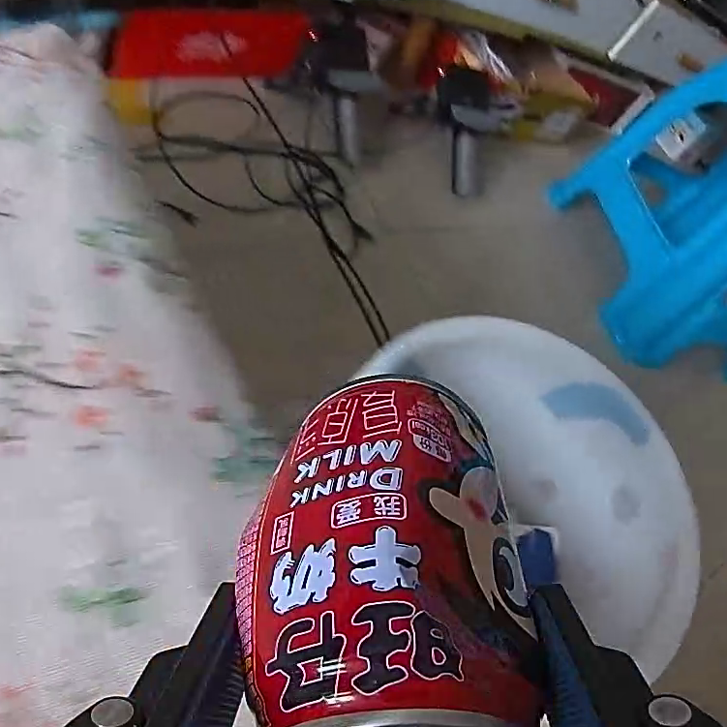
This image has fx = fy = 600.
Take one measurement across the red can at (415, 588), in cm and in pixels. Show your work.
True span ≈ 5.4 cm
Endpoints: (236, 607), (530, 576)
Span in pixels = √((530 − 236)² + (607 − 576)²) = 296 px
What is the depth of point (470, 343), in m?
0.281
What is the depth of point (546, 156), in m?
1.046
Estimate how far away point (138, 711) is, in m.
0.074
